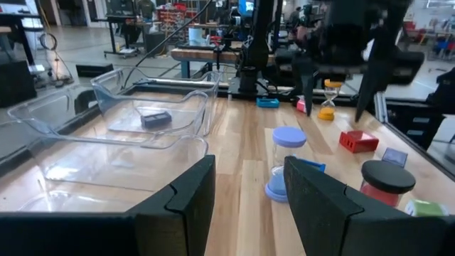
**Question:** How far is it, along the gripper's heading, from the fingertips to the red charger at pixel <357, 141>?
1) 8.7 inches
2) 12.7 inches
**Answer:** 2) 12.7 inches

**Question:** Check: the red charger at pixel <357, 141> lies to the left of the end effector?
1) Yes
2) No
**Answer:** 2) No

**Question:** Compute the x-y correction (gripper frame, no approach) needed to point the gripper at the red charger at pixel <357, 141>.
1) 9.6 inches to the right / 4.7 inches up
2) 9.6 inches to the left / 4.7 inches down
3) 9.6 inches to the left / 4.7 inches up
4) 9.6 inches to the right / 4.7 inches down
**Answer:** 4) 9.6 inches to the right / 4.7 inches down

